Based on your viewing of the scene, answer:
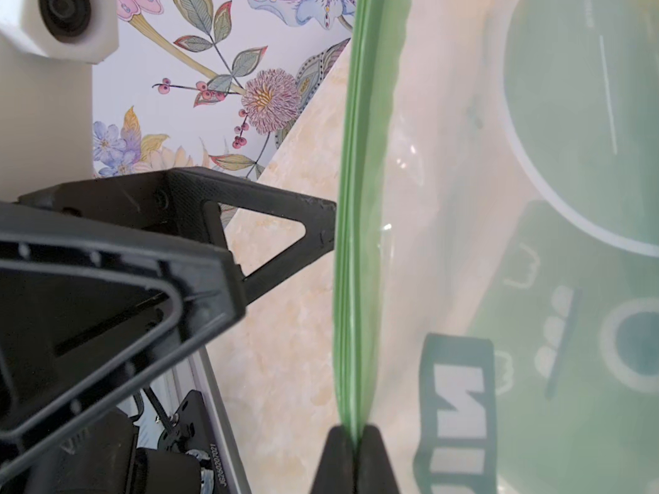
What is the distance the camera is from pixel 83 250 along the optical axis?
8.9 centimetres

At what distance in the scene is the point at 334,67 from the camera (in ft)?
1.853

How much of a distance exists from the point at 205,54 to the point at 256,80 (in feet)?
0.242

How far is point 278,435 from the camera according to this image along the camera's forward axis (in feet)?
1.198

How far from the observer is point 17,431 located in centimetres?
9.8

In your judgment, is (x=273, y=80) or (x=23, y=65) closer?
(x=23, y=65)

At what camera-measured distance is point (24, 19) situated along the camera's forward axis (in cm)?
11.6

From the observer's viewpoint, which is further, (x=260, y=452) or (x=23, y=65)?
(x=260, y=452)

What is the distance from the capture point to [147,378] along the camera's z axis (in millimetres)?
102

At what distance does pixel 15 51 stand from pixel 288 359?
31.2cm

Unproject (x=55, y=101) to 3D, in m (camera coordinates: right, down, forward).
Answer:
(-0.084, -0.042, 0.135)

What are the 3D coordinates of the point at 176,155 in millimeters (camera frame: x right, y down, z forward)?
(-207, -119, 591)

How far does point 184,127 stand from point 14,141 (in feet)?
1.580

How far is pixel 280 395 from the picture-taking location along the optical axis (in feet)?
1.261

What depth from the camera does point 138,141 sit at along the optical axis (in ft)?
1.847

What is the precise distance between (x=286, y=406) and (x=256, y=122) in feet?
1.281

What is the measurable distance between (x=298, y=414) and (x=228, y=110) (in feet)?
1.327

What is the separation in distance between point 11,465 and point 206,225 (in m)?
0.092

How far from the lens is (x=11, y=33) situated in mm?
119

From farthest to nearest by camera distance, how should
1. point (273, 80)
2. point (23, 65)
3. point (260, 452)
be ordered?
point (273, 80)
point (260, 452)
point (23, 65)

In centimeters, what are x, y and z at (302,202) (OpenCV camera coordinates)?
(-0.9, -1.6, 15.6)

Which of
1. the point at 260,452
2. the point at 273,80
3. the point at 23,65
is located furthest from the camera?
the point at 273,80
